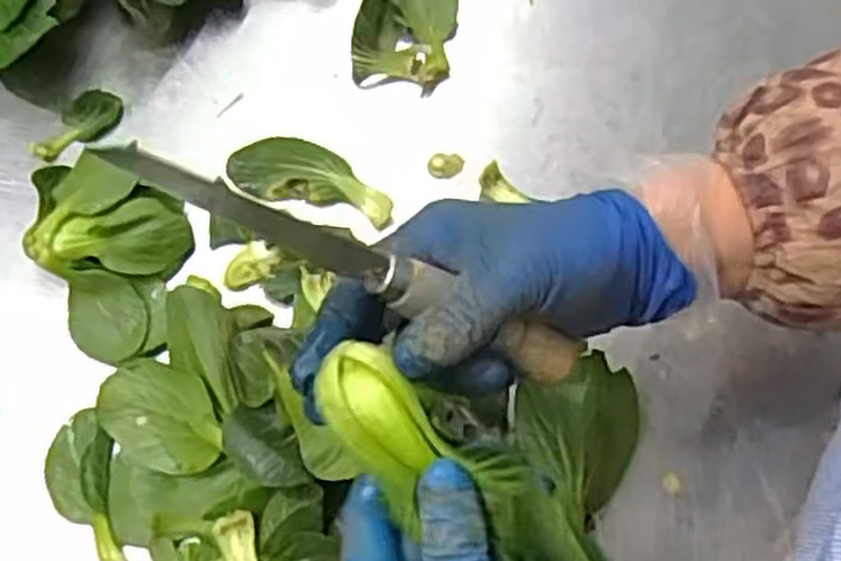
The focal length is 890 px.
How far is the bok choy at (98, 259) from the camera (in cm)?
50.9
